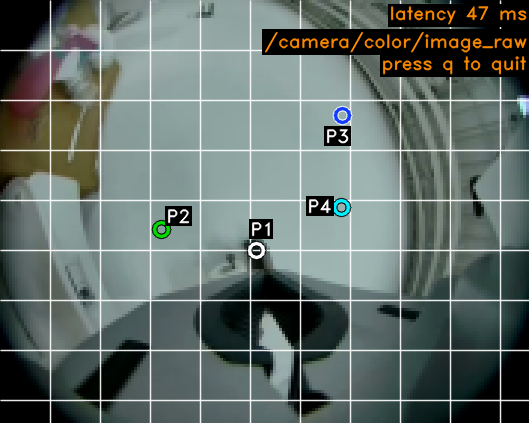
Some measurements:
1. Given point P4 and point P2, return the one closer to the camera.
Point P2.
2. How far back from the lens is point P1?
About 10.9 in.
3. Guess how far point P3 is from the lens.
About 20.4 in.
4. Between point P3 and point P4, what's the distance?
About 20.2 in.
